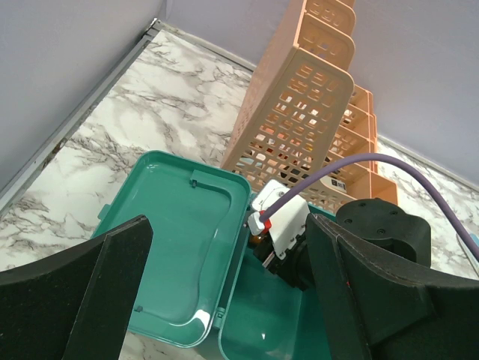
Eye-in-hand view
Input: 370 millimetres forward along the gripper axis — would that still leave it short of the lid at x=193, y=202? Return a boolean.
Output: False
Input: How far is the lid at x=193, y=202 displaced sideways from the gripper fingers? A rough figure will do. Tell me briefly.
Output: About 56 millimetres to the left, I think.
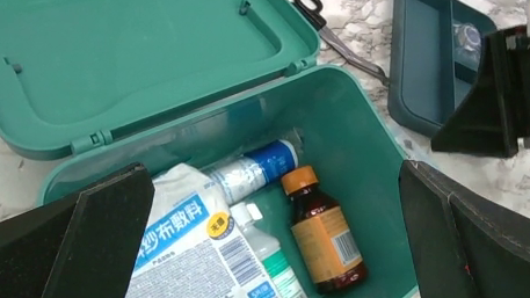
Input: 100 millimetres forward along the gripper axis — would that still leave it short of the brown bottle at x=332, y=257? Return a boolean.
Output: False
Input: How far is the brown bottle at x=332, y=257 displaced sideways from the gripper fingers? A rough figure will do. Tell me briefly.
Output: About 35 millimetres to the right, I think.
